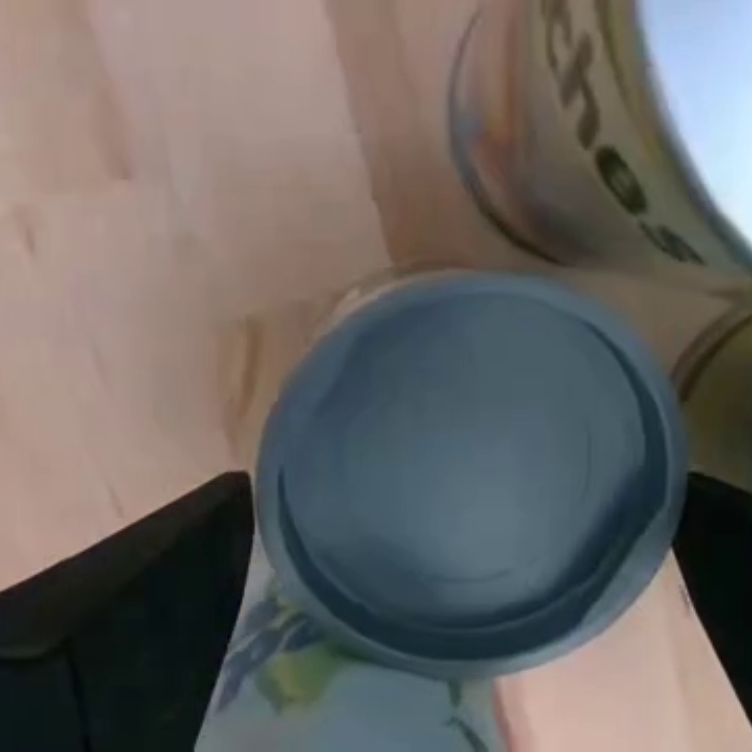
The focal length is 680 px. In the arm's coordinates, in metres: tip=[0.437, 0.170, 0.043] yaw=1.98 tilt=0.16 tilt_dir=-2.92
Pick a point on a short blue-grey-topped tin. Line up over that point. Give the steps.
Short blue-grey-topped tin: pixel (464, 471)
Where the gripper would land: (471, 497)
Error right in the image ~ -0.002 m
Error up in the image ~ 0.005 m
Image right, in the arm's axes = (cos(yaw), sin(yaw)) = (cos(1.98), sin(1.98)) = (-0.398, 0.917)
Image up, in the arm's axes = (-sin(yaw), cos(yaw)) = (-0.917, -0.398)
Move = error right * image right + error up * image up = -0.002 * (-0.398, 0.917) + 0.005 * (-0.917, -0.398) = (-0.004, -0.004) m
Target = tip + move = (0.437, 0.170) + (-0.004, -0.004) = (0.433, 0.166) m
Distance to move = sqrt((-0.004)**2 + (-0.004)**2) = 0.006 m
Lined up to begin with (within 0.02 m)? 0.006 < 0.02, so yes
